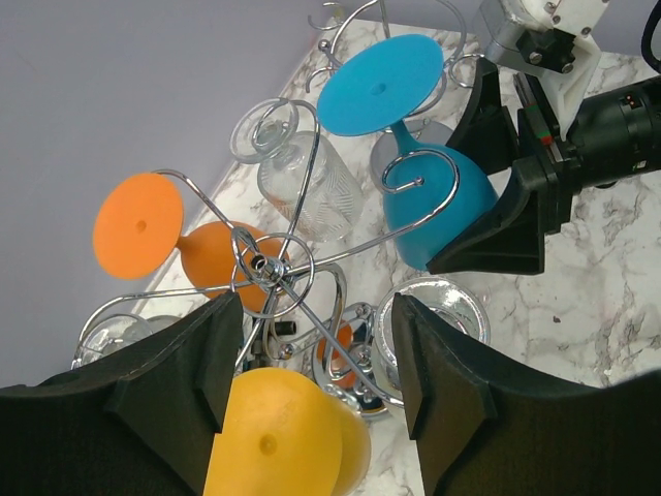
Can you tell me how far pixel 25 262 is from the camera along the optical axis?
1.649 ft

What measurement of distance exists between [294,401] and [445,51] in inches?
28.14

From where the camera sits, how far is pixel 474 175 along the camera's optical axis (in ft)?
0.932

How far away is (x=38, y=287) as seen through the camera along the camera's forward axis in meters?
0.529

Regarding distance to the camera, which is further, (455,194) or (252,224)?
(252,224)

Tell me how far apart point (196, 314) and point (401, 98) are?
15.0cm

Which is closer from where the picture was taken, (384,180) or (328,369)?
(384,180)

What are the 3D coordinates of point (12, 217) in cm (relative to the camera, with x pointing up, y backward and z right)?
(4.2, -47.4, -38.0)

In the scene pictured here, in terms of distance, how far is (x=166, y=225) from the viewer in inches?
10.55

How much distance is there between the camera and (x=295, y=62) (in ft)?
2.637

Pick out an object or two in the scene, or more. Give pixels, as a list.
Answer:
- yellow glass [284,445]
- wine glass rack [271,267]

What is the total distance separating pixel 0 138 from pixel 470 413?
55.5cm

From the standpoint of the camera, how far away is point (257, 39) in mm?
698

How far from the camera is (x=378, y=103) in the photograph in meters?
0.214

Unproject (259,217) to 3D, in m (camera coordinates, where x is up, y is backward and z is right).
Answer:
(0.059, -0.676, -0.124)

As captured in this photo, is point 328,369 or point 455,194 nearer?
point 455,194

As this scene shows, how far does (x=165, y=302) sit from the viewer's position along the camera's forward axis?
2.150 feet

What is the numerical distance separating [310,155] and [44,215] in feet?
1.376
